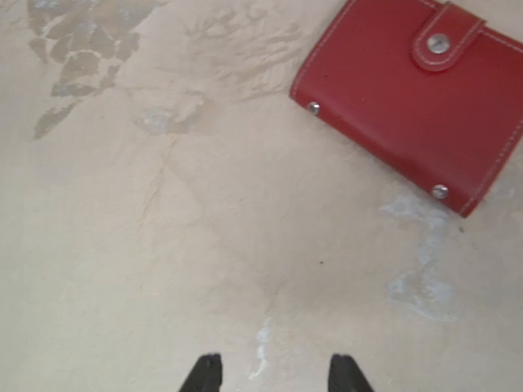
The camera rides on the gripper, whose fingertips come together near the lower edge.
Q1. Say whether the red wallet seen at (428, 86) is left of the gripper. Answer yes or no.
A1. No.

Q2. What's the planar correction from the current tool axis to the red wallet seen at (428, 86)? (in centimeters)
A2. 7.4 cm right, 4.5 cm up.

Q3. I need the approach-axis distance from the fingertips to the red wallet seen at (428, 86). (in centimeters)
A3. About 11.3 cm.

